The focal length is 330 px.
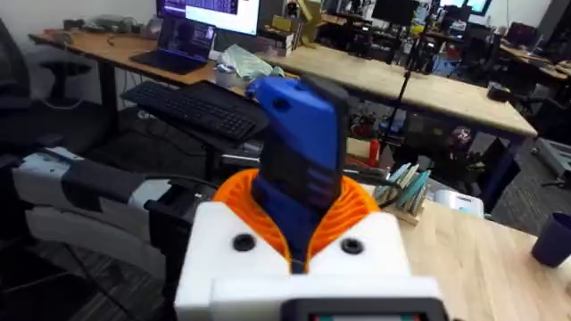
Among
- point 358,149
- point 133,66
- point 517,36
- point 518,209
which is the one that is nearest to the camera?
point 358,149

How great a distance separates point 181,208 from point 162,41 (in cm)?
162.3

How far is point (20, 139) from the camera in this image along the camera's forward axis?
4.598ft

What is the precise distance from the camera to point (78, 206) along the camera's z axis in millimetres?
399

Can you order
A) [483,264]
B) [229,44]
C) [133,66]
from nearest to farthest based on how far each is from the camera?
1. [483,264]
2. [133,66]
3. [229,44]

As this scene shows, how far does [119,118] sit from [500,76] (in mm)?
4573

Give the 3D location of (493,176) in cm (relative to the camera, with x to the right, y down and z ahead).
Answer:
(116.8, 11.6, 186.3)

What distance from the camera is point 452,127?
234.1 centimetres

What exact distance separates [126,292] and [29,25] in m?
1.440

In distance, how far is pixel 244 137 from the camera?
951mm

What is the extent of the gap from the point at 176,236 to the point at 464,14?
573.3cm

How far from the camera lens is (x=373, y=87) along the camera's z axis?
78.91 inches

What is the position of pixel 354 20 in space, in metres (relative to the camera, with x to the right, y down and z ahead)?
(0.664, -1.376, 3.320)

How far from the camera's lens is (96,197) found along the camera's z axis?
38.4 centimetres

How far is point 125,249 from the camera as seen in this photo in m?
0.410

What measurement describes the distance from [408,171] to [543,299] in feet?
1.127

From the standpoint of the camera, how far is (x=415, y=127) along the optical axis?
2431 millimetres

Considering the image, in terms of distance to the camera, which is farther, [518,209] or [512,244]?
[518,209]

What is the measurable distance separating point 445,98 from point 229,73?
1488mm

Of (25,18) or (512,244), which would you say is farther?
(25,18)

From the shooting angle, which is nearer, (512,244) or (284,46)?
(512,244)

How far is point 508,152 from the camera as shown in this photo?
1.816m

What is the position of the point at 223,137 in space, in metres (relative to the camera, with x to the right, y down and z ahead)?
(-0.192, -0.053, 0.952)
